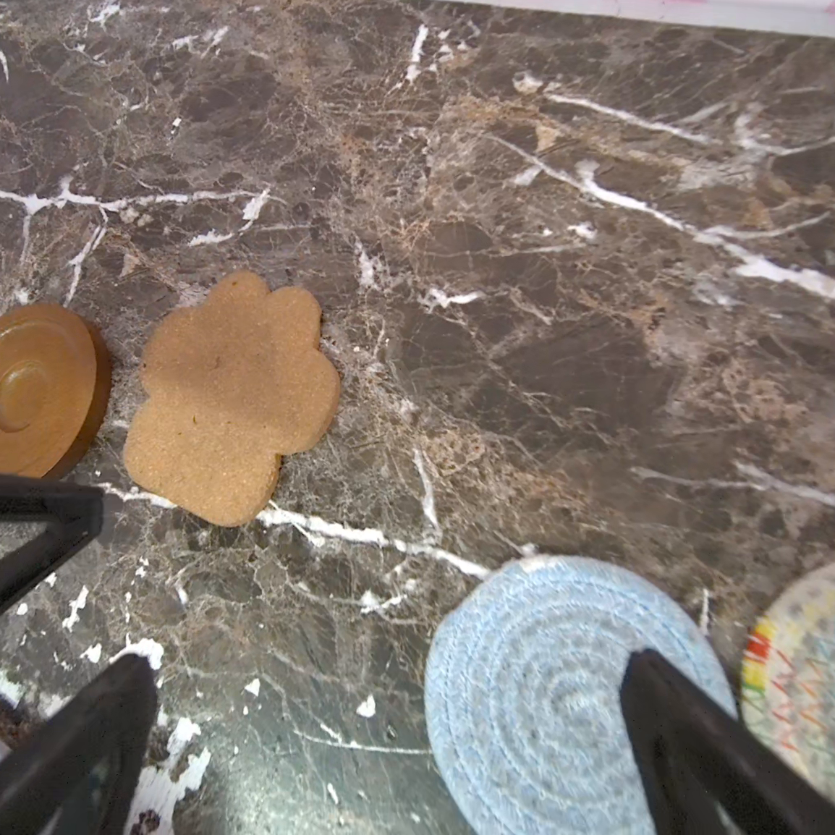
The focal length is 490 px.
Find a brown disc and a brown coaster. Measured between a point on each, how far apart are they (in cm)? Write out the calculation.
Brown disc: pixel (34, 366), depth ≈ 28.7 cm
Brown coaster: pixel (241, 380), depth ≈ 25.2 cm
Difference across the image ≈ 13.3 cm
Depth difference = 28.7 - 25.2 = 3.5 cm
Total distance = √(difference across the image² + depth difference²) = √(13.3² + 3.5²) = 13.8 cm
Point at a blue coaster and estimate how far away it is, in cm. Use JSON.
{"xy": [540, 637], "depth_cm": 18.9}
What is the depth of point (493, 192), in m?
0.254
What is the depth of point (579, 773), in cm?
17.5
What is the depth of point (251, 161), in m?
0.300
